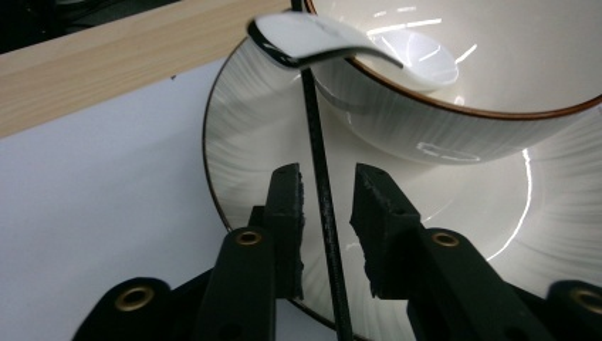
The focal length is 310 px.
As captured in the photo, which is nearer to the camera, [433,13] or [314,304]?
[314,304]

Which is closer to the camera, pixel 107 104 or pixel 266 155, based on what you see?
pixel 266 155

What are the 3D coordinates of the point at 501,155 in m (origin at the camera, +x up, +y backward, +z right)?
(0.005, -0.108, 0.071)

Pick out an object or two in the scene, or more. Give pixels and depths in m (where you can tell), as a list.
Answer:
- saucer [249, 142]: 0.146 m
- thin black chopstick [317, 142]
- spoon handle [320, 43]: 0.073 m

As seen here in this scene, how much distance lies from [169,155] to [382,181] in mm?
116

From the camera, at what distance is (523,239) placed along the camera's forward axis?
0.134m

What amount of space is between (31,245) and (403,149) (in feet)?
0.545

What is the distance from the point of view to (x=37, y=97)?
19.7 cm

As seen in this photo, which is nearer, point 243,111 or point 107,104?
point 243,111

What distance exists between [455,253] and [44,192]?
0.179m

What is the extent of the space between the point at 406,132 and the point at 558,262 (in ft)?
0.287

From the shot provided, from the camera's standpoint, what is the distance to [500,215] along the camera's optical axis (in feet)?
0.462

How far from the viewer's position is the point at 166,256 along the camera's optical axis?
0.452 ft

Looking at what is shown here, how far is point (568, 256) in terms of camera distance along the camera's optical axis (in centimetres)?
12.2

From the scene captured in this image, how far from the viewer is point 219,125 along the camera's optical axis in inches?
5.28

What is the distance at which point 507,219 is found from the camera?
5.50 inches

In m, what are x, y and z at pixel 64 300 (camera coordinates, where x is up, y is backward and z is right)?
(-0.055, -0.129, -0.099)

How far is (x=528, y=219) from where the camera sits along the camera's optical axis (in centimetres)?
13.8
